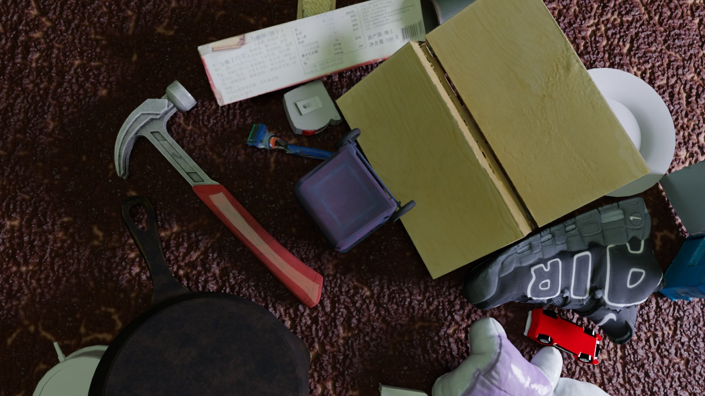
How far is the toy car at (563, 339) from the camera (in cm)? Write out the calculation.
Endpoints: (527, 318), (599, 351)
Physical span ≈ 9.6 cm
Apparent span = √((599 - 527)² + (351 - 318)²) = 79 px
Focal length ≈ 510 px
Distance = focal length × physical span / apparent span = 510 × 9.6 / 79 = 62.0 cm
